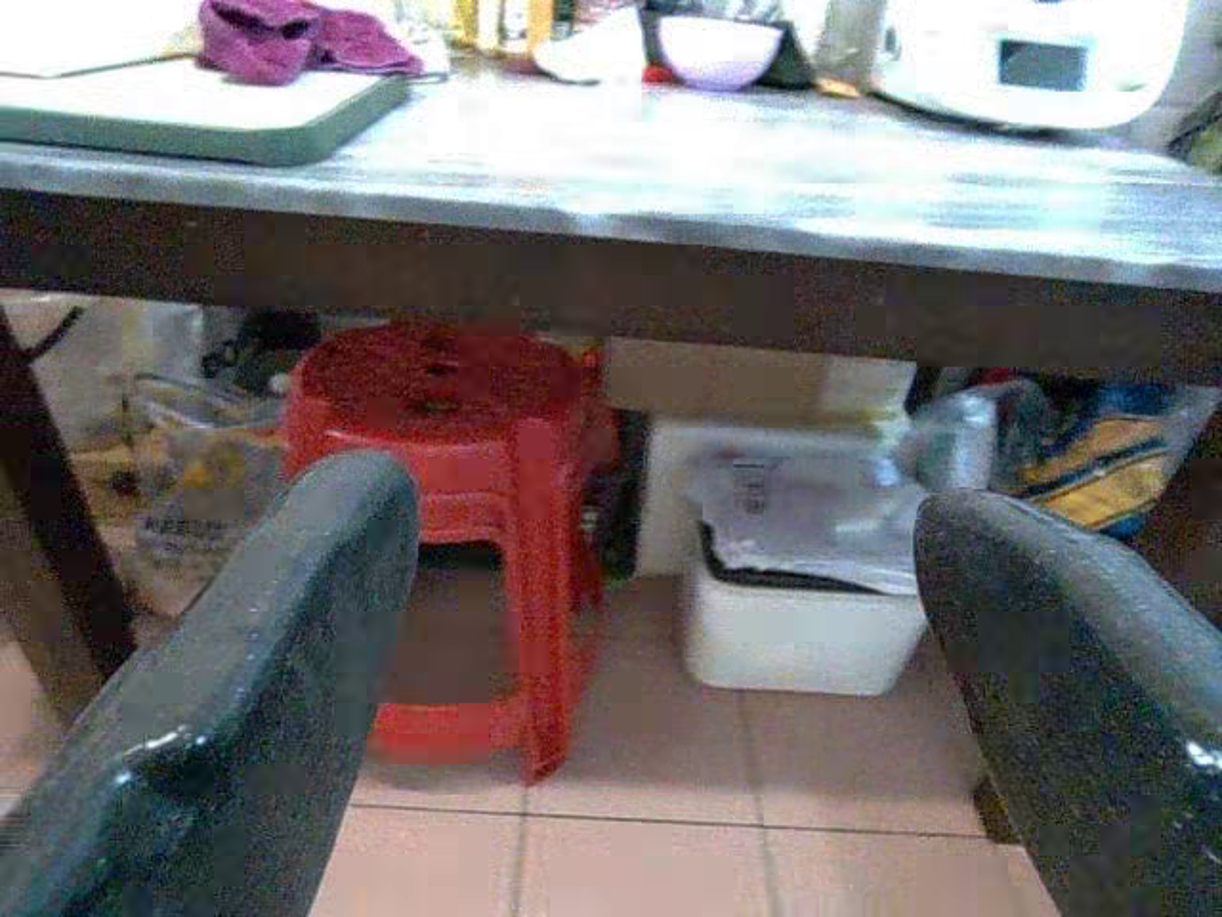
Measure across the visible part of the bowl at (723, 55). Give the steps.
True size ≈ 12.8 cm
Edge pixels: (662, 49), (772, 61)
Size in the image = √((772 - 662)² + (61 - 49)²) = 111 px
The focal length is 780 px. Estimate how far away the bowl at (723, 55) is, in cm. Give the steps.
Distance from the camera = focal length · true size / size in the image = 780 · 12.8 / 111 = 89.9 cm
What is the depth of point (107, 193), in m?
0.460
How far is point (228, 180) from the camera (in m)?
0.459
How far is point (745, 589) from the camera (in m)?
0.961
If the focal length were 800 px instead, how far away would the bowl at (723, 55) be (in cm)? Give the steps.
Distance from the camera = focal length · true size / size in the image = 800 · 12.8 / 111 = 92.3 cm
